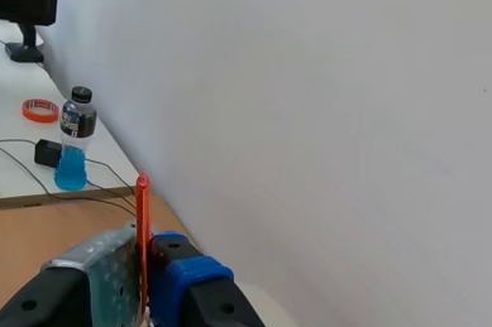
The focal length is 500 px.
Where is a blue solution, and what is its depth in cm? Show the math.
Position in the image: (70, 174)
Edge pixels: (70, 147), (70, 190)
Size in the image = 190 - 147 = 43 px
Real size ≈ 9.3 cm
Depth = focal length · real size / size in the image = 500 · 9.3 / 43 = 108.1 cm
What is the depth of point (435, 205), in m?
0.610
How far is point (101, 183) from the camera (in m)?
1.113
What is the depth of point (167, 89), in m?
1.072
